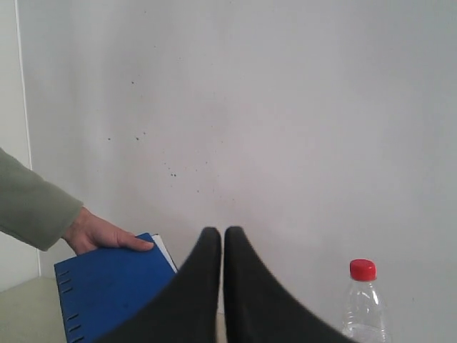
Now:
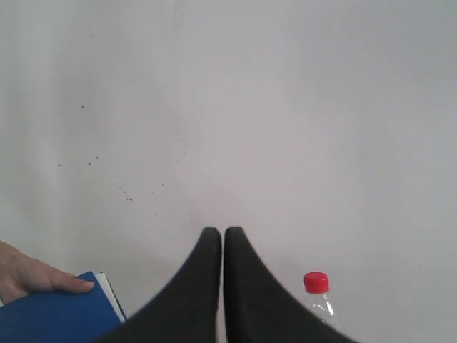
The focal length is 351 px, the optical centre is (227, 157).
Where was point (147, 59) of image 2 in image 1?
[196, 34]
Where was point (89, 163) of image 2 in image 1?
[137, 138]
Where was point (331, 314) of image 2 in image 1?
[376, 303]
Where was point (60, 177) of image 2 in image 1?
[109, 150]
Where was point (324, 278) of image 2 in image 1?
[371, 266]
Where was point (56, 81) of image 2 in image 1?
[107, 56]
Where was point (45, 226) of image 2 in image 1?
[94, 196]
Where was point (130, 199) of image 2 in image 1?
[174, 174]
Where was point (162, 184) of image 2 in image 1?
[206, 162]
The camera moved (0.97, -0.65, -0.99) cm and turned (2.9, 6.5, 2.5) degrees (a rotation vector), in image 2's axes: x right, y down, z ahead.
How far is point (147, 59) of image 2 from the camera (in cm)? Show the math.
Match in image 1: (196, 34)
Lens distortion: small
With the camera's turn undone = (196, 34) rotated by (-2.9, -6.5, -2.5) degrees = (151, 54)
Parallax in y = 54 − 59 = -5 px, too small to triangulate
Depth ≈ 71.8 cm
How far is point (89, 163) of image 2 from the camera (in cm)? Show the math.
Match in image 1: (137, 138)
Lens distortion: small
With the camera's turn undone = (137, 138) rotated by (-2.9, -6.5, -2.5) degrees = (93, 160)
Parallax in x = 93 − 89 = 4 px, too small to triangulate
Depth ≈ 78.9 cm
